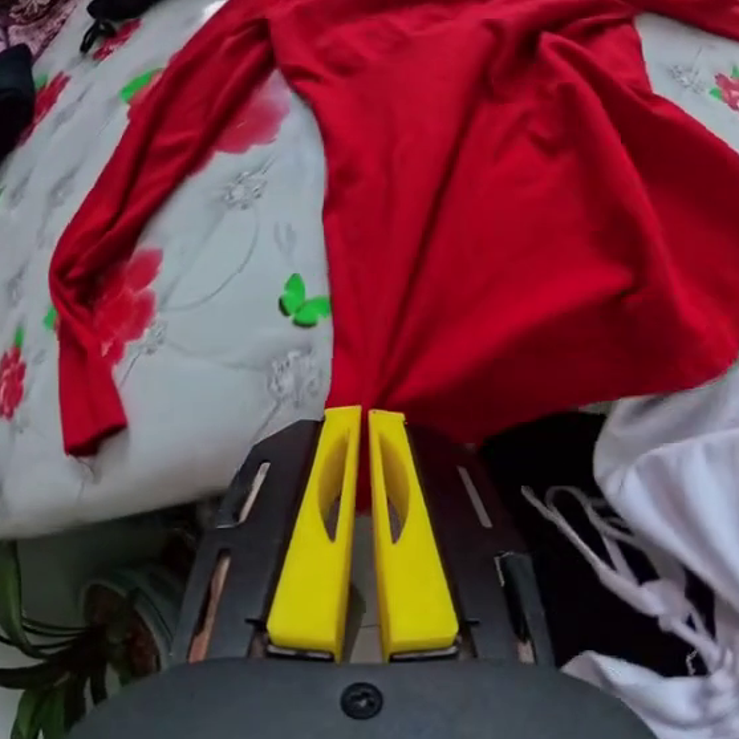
Checking: how far is point column 117, row 630 from my camera right now (cm)? Just the number.
46.1

Report the depth value at point column 141, row 571. (Unit: cm) Just the number.
57.1

Depth reading at point column 101, row 434 (cm)? Just the number.
21.6

